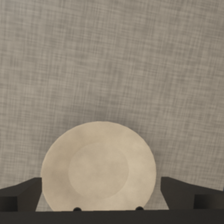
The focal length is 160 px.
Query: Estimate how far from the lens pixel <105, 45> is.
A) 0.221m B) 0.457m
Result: A)
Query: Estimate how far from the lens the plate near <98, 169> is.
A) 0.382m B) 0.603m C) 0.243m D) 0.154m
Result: C)
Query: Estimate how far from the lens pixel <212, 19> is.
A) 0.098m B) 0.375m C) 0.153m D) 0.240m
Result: D)
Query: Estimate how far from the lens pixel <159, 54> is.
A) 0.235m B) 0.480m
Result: A)
